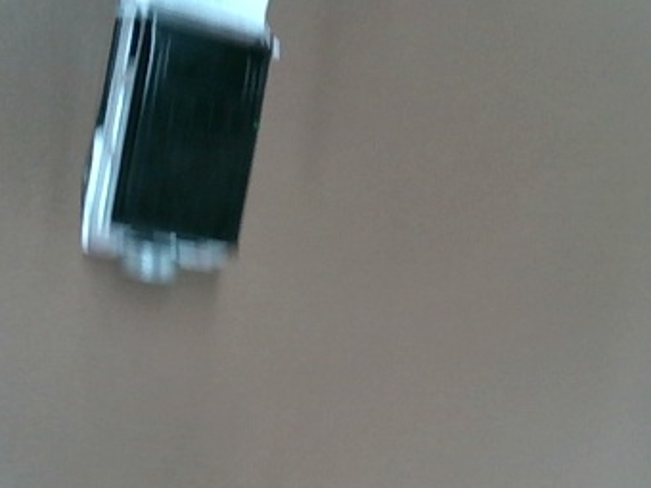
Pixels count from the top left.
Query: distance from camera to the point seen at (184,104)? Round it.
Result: 23 cm.
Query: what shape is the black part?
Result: roughly rectangular
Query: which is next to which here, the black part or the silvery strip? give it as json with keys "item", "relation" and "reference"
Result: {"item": "silvery strip", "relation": "next to", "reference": "black part"}
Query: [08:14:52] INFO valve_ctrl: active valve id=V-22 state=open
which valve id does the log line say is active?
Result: the active valve is V-22.
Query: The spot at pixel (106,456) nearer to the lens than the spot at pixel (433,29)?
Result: Yes.
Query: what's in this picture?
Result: it's a blurry shot of a dark object with shiny silvery edges in the upper left, against a plain brownish background.
